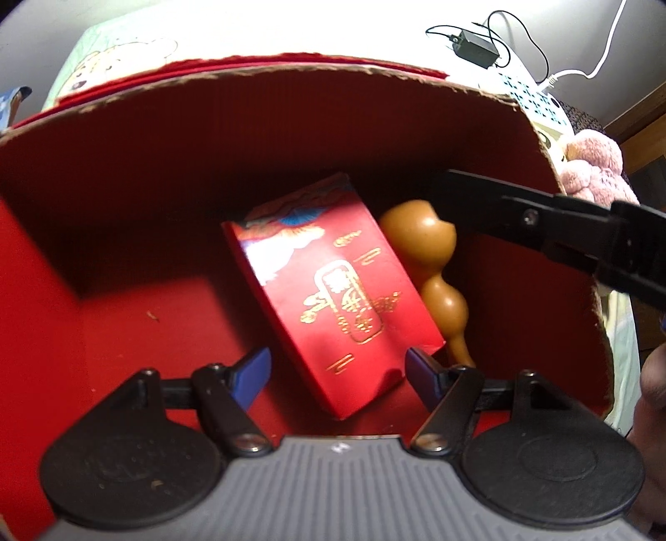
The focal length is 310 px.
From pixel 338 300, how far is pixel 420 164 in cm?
13.2

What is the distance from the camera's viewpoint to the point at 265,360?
12.8cm

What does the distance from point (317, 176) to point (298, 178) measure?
1.4 cm

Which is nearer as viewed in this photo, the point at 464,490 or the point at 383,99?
the point at 464,490

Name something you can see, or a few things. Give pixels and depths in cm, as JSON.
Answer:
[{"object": "open red cardboard box", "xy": [125, 175], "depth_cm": 14.5}]

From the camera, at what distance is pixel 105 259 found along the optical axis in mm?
184

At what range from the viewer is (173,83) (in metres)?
0.10

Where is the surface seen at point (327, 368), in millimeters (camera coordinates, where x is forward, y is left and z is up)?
(171, 8, -52)

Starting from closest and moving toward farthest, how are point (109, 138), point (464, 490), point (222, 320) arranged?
point (464, 490), point (109, 138), point (222, 320)

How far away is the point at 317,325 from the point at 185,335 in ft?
0.31

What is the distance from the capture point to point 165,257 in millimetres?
199

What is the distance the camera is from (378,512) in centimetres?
4.0

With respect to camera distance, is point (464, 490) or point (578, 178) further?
point (578, 178)

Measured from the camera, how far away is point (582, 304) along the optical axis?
15.1 centimetres

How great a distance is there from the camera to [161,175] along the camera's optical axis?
0.16 meters

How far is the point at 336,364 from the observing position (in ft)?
0.57

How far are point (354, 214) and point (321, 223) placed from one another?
23 mm

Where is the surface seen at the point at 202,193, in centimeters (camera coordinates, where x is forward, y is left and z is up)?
(19.3, 9.7, 5.8)
